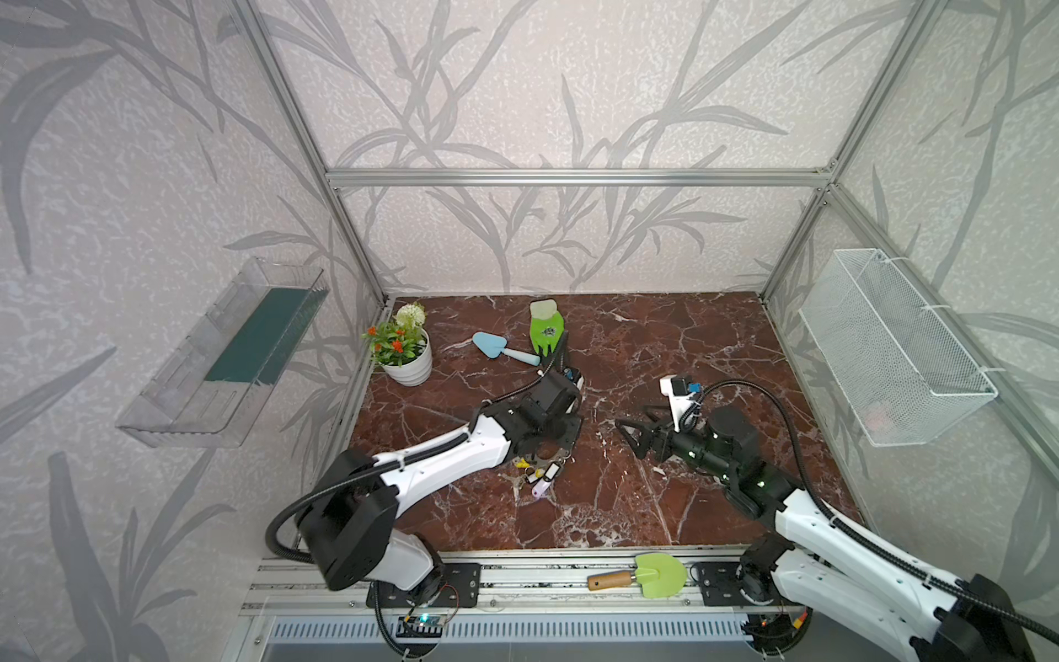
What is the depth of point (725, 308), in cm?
120.6
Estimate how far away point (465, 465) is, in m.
0.524
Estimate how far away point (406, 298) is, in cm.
121.4
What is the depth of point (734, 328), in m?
1.158
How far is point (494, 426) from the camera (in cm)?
58.5
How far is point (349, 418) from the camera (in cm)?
99.7
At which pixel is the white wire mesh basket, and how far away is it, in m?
(899, 386), 0.778 m
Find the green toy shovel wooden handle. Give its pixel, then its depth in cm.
(663, 570), 76.2 cm
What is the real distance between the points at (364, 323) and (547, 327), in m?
0.546
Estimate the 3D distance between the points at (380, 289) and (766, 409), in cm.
112.2
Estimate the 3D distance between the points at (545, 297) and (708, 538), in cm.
74.9
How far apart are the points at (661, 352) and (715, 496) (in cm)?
38.1
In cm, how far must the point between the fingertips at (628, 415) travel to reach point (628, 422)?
6.1
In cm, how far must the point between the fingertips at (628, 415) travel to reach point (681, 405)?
11.4
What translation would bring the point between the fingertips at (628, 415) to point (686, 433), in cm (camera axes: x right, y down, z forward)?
8.3, 1.3, -8.5
